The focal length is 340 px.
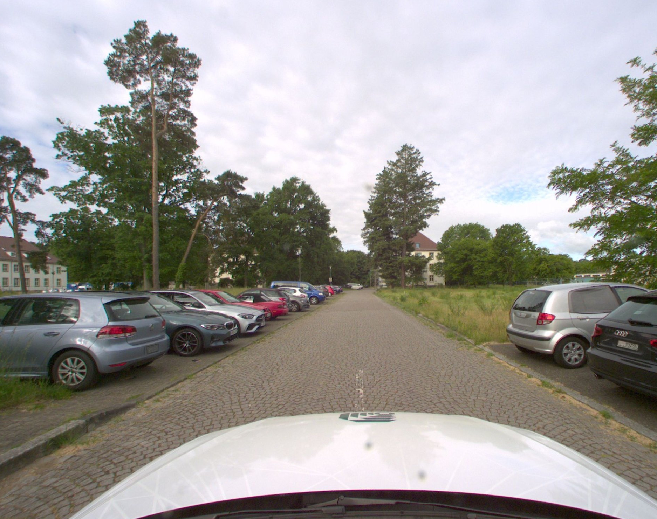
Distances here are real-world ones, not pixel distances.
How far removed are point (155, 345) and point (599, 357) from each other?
6.87 m

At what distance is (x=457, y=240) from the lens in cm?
7446

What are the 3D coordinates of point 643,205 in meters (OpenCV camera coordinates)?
(8.61, -1.47, 8.57)

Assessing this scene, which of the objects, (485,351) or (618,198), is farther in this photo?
(618,198)

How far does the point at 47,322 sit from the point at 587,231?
11.3 m

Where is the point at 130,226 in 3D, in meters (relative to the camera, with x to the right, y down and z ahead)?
(-27.42, -4.47, 51.33)

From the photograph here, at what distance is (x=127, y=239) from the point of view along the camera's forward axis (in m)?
51.2

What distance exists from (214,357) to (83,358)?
2711mm

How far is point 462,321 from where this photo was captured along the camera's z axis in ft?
37.4

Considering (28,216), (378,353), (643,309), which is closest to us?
(643,309)

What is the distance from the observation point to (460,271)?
71.3m

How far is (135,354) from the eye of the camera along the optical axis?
5788mm

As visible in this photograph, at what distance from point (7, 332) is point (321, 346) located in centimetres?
548

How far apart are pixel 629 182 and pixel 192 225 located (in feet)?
179

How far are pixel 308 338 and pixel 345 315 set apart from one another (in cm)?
722

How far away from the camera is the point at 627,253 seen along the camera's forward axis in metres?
9.20

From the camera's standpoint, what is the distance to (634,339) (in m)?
3.56

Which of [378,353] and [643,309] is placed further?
[378,353]

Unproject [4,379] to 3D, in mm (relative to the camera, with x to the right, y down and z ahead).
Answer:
(-4145, 1545, 4752)

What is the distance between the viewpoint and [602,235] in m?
7.65

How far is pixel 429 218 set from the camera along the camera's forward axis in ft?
215

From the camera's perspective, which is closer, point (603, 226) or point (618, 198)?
point (603, 226)

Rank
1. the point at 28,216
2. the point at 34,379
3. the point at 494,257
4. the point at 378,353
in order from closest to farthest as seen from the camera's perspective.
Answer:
the point at 34,379, the point at 378,353, the point at 28,216, the point at 494,257
